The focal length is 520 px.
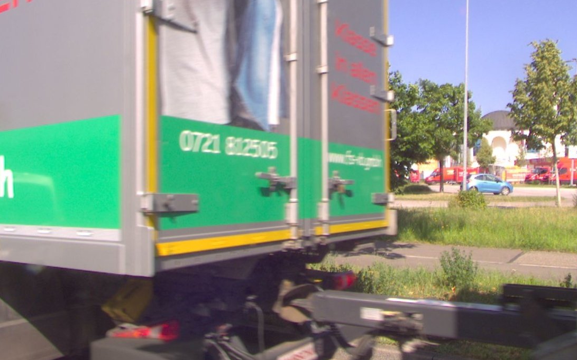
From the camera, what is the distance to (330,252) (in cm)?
317

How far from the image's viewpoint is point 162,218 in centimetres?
208

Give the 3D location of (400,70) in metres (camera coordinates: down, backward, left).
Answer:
(-0.82, -4.05, -0.87)

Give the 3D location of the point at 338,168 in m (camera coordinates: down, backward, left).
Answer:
(-0.07, -3.23, -0.31)

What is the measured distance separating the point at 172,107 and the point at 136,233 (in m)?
0.52

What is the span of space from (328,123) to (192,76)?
1180mm

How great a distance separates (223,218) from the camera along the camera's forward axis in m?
2.37

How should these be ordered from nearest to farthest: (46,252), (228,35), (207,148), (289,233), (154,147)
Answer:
(154,147) < (207,148) < (228,35) < (289,233) < (46,252)

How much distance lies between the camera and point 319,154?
3.08 meters

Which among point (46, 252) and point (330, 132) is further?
point (46, 252)

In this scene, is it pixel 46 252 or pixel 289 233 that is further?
pixel 46 252

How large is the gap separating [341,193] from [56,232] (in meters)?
1.64

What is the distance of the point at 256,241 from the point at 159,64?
3.31 ft

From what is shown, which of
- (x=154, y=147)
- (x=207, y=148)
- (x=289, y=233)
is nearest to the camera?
(x=154, y=147)

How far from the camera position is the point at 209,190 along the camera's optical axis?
2.30m

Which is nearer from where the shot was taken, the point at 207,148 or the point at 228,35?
the point at 207,148

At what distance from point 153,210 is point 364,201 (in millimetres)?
1819

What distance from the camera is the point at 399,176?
395cm

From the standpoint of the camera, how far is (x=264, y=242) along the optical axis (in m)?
2.66

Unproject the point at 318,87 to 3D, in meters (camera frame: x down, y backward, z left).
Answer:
(-0.52, -3.03, -0.17)

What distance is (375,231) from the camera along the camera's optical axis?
391cm

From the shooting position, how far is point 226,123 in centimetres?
237

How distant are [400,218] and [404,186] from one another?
248 millimetres
